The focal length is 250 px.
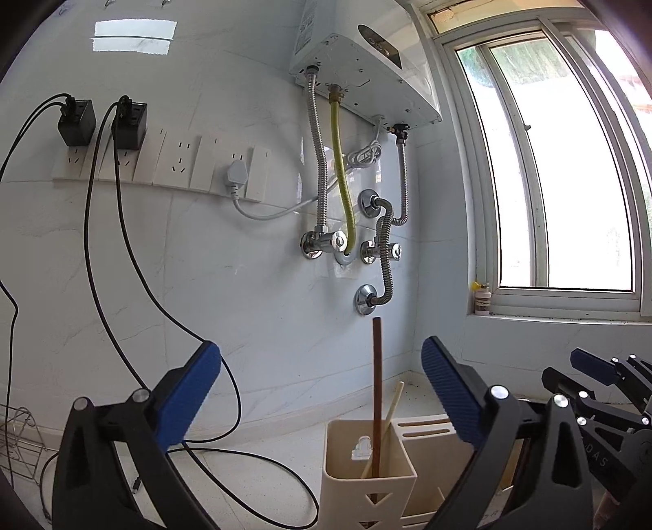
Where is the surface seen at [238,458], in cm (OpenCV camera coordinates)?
(-13.1, 28.7, 29.5)

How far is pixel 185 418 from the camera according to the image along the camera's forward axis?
7.0 cm

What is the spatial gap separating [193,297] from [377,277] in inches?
14.90

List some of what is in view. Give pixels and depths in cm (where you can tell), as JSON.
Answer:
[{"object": "brown chopstick", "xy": [377, 391]}, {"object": "pale chopstick", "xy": [387, 424], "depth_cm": 17.7}]

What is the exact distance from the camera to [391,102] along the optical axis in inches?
16.87

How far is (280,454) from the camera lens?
0.321 m

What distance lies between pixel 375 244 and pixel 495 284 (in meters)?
0.361

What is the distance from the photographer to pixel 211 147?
0.307 m

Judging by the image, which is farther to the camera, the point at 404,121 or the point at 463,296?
the point at 463,296

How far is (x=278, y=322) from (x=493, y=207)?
2.019 feet

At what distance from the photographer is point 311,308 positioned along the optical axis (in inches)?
17.26

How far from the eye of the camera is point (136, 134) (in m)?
0.202

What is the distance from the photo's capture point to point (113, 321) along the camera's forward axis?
0.787ft

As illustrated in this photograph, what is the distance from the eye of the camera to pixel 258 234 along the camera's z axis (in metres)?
0.373

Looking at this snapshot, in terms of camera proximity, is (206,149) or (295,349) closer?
(206,149)

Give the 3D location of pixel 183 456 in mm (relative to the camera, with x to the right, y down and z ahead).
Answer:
(-216, 283, 265)

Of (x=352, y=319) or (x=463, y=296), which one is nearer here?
(x=352, y=319)

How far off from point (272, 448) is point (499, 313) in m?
0.597
